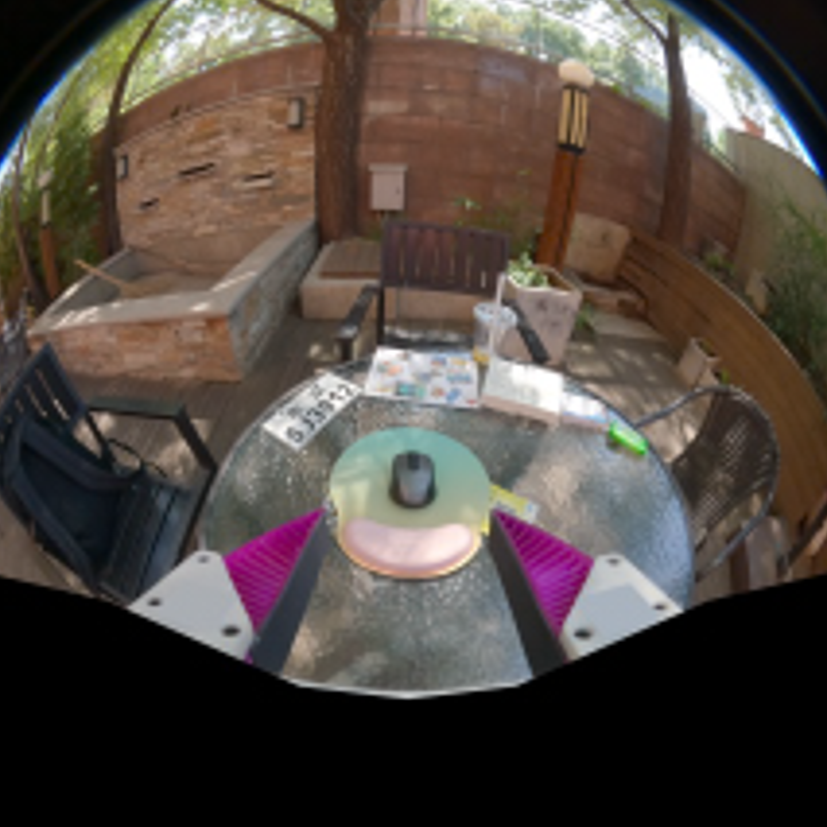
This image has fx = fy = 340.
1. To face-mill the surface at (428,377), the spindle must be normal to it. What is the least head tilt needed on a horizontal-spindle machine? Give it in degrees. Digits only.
90
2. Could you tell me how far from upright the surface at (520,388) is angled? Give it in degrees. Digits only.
88
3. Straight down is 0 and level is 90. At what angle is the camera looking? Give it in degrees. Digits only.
45
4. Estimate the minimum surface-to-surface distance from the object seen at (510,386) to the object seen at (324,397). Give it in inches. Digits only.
8.6
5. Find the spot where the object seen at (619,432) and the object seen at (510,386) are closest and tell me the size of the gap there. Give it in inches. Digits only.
4.3
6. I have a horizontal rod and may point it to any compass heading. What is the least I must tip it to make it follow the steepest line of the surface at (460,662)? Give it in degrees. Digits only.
0
